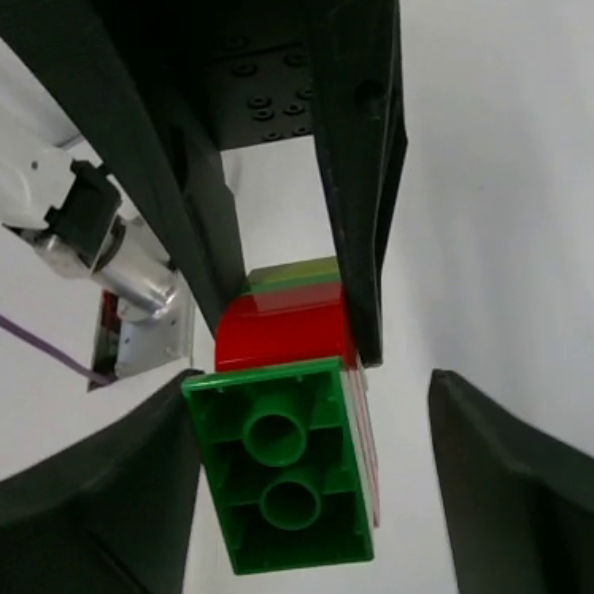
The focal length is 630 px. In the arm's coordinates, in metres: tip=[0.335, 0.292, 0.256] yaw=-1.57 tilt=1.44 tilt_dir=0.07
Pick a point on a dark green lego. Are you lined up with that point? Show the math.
Dark green lego: pixel (270, 424)
Going straight down, the gripper lands at: (317, 387)
Offset right in the picture: about -0.004 m
Offset up in the picture: about -0.014 m
Picture right, in the arm's axes = (cos(yaw), sin(yaw)) = (cos(-1.57), sin(-1.57)) = (0.001, -1.000)
Picture up, in the arm's axes = (-sin(yaw), cos(yaw)) = (1.000, 0.001)
Move = offset right * picture right + offset up * picture up = -0.004 * (0.001, -1.000) + (-0.014) * (1.000, 0.001) = (-0.014, 0.004) m
Goal = tip + move = (0.335, 0.292) + (-0.014, 0.004) = (0.321, 0.296) m
Length of the move = sqrt((-0.014)^2 + 0.004^2) = 0.015 m
Lined up (within 0.02 m)? 0.015 < 0.02, so yes
